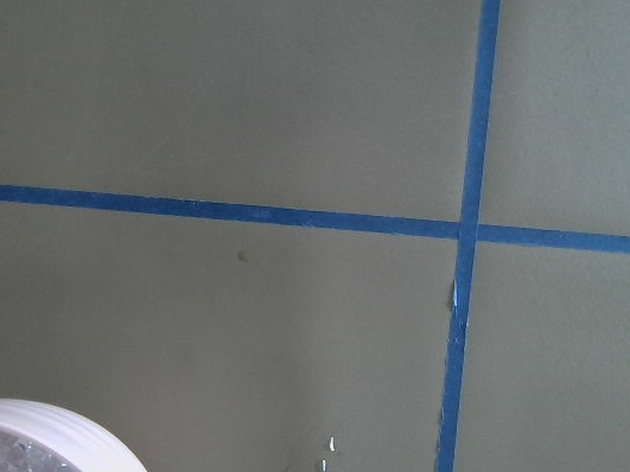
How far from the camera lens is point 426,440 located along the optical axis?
32.7cm

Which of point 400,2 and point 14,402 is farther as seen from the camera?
point 400,2

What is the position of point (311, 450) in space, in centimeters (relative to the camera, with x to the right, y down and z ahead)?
(-0.2, 12.8, 33.1)

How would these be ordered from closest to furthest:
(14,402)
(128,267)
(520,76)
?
(14,402) < (520,76) < (128,267)

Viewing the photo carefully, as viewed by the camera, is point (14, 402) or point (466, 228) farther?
point (466, 228)

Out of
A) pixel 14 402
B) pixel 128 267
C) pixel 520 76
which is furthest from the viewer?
pixel 128 267

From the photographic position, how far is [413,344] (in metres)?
0.324

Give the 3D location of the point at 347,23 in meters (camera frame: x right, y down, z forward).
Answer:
(0.018, -0.123, 0.314)

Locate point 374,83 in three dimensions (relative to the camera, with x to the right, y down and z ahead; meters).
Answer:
(0.034, -0.088, 0.315)

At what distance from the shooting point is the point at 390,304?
0.323 metres

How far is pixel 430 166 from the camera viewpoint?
0.316 meters

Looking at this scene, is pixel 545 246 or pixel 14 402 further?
pixel 545 246

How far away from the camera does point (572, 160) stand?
312 mm

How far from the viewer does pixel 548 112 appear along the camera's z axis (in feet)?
1.019

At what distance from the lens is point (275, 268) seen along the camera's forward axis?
1.068ft

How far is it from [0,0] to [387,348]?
12.15 inches

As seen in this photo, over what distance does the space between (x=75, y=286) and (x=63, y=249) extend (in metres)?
0.023

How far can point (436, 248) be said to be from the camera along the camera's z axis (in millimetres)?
319

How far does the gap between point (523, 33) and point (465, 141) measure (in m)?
0.069

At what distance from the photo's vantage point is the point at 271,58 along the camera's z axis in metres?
0.318

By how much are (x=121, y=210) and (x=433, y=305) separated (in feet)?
0.634

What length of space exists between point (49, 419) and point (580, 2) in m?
0.356
